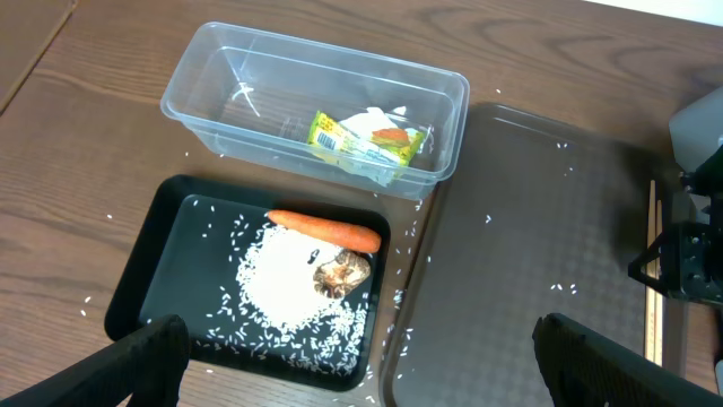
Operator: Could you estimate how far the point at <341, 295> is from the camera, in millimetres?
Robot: about 396 mm
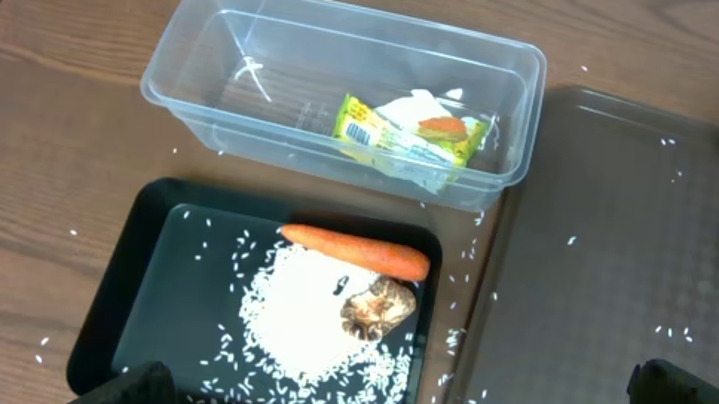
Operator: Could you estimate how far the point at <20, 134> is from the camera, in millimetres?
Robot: about 517 mm
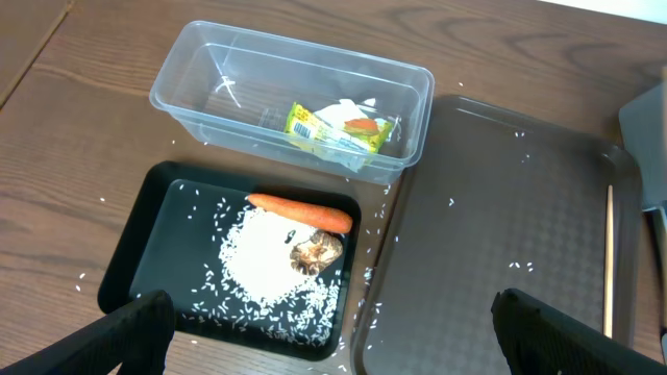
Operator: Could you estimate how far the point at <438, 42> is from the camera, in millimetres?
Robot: about 540 mm
